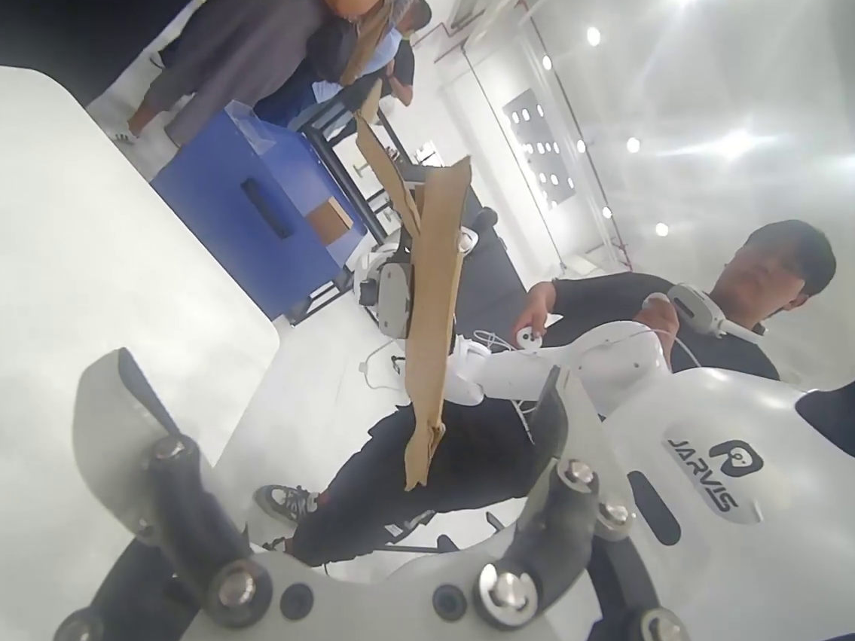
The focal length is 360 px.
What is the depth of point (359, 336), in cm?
311.9
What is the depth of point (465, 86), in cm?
586.8
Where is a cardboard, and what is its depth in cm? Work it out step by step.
Position in the image: (328, 218)
Endpoints: (318, 206), (341, 237)
Size in pixels = √((341 - 318)² + (237 - 206)²) = 39 px
Physical size ≈ 8.5 cm
Distance from the camera = focal length · physical size / size in pixels = 360 · 8.5 / 39 = 78.5 cm
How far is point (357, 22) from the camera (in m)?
1.338
